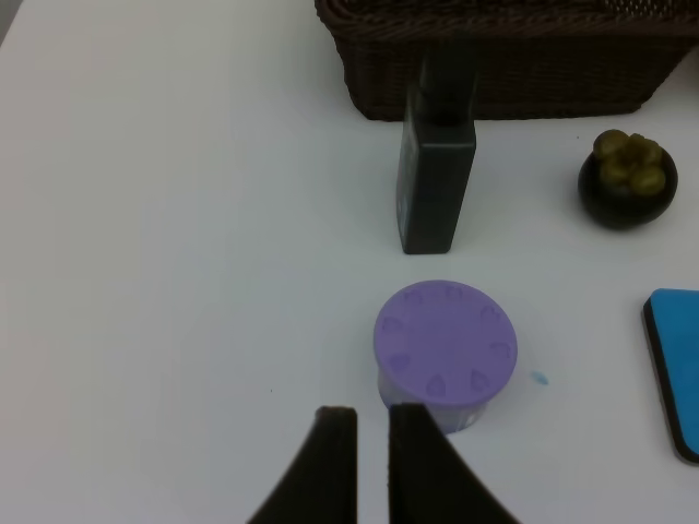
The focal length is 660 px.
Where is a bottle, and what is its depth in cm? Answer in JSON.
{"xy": [438, 150], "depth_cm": 36.9}
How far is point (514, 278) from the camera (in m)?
0.441
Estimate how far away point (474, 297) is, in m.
0.368
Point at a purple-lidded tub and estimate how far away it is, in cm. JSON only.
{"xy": [445, 343], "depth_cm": 35.0}
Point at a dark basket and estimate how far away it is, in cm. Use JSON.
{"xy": [554, 57], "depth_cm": 46.3}
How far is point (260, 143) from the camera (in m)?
0.509
